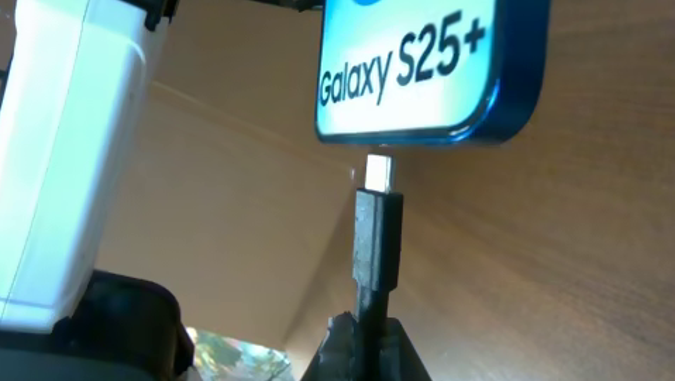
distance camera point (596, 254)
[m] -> 0.379
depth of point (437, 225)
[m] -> 0.616
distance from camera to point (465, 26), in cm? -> 6.2
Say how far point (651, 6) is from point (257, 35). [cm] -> 61.4
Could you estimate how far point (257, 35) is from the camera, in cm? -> 82.1
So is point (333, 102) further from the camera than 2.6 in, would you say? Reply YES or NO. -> YES
